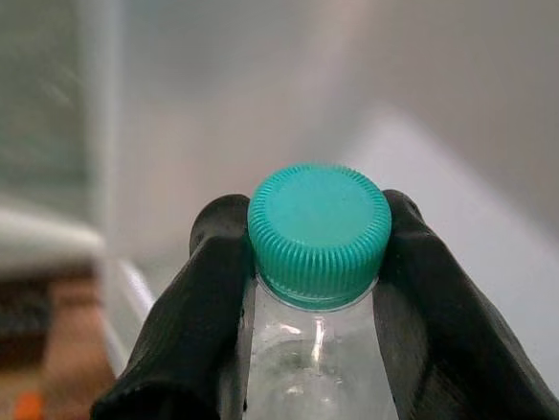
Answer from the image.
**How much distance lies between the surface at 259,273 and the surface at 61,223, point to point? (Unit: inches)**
14.6 inches

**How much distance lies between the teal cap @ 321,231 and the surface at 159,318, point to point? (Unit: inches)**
1.3 inches

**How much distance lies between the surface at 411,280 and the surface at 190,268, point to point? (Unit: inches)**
1.5 inches

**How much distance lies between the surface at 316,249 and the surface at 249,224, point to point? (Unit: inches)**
0.6 inches

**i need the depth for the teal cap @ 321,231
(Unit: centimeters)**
7.5 centimeters

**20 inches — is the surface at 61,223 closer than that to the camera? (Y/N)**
Y

